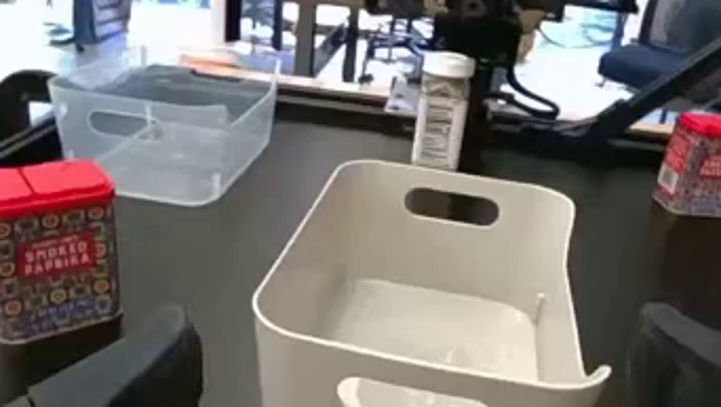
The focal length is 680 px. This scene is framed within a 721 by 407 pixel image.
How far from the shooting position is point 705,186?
2.166ft

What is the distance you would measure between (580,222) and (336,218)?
0.978 ft

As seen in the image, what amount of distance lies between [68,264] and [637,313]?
392mm

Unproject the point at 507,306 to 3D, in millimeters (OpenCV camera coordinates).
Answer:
(98, 70, 458)

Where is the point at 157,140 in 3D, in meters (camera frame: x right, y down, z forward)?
(-0.163, -0.050, 0.546)

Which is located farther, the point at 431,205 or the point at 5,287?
the point at 431,205

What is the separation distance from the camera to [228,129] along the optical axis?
0.550 meters

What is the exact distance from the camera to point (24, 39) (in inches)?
155.49

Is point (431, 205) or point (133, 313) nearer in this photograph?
point (133, 313)

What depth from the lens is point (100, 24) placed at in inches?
144.25

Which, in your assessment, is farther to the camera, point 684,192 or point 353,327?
point 684,192

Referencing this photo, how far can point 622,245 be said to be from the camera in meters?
0.599

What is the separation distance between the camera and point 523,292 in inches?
17.54

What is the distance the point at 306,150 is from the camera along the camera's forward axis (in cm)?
71.0

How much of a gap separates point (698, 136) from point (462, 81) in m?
0.230

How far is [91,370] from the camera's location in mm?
80

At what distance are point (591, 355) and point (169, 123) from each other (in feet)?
1.165

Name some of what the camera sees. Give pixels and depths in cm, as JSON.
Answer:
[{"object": "white-lidded jar", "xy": [441, 106], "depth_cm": 63.3}]
